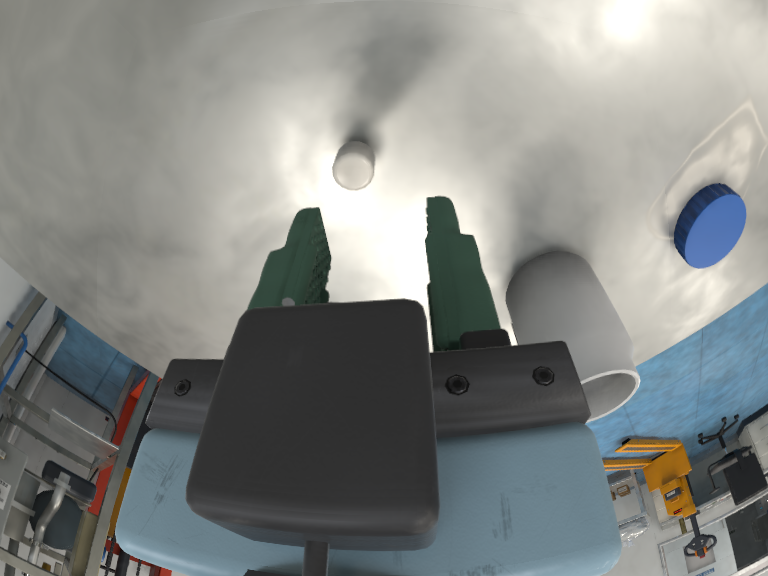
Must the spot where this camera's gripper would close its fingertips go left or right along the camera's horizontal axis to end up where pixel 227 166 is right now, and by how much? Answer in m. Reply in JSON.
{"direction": "left", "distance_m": 0.090}

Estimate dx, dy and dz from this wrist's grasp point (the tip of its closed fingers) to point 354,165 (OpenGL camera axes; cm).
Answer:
(-1.1, 3.6, -1.9)

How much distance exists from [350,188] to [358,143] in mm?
25

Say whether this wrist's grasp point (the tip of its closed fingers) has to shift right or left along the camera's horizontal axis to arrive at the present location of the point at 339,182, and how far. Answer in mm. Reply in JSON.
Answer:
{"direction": "left", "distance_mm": 20}

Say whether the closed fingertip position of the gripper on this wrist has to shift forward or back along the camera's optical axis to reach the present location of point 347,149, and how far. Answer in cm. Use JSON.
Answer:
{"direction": "forward", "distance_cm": 2.1}

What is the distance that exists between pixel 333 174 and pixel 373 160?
2.2 cm

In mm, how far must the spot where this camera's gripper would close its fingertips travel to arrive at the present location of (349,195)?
65

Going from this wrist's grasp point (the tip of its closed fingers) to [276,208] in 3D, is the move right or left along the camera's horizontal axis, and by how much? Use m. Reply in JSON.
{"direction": "left", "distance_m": 0.063}

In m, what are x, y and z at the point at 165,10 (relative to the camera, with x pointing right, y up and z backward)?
(-0.115, 0.147, -0.129)

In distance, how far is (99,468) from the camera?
110.2 centimetres

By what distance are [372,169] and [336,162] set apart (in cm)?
1.9

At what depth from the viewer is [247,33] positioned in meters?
0.145

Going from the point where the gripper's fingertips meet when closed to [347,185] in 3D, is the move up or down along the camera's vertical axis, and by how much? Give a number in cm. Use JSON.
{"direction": "up", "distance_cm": 2.7}

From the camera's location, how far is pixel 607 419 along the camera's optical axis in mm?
2055

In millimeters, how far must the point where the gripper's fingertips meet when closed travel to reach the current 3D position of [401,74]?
83

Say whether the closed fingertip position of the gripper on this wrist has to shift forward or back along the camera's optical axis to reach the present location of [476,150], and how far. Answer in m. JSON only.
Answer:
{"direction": "forward", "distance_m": 0.034}

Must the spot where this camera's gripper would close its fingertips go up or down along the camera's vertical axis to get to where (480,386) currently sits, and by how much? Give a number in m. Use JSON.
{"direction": "down", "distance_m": 0.045}

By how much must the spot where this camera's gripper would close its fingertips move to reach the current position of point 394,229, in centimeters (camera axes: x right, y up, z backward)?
(1.0, 1.1, -7.1)

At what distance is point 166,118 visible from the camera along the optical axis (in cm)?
17.2

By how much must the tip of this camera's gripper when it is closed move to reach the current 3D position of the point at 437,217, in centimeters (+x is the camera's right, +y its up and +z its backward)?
(2.3, 0.0, 2.4)
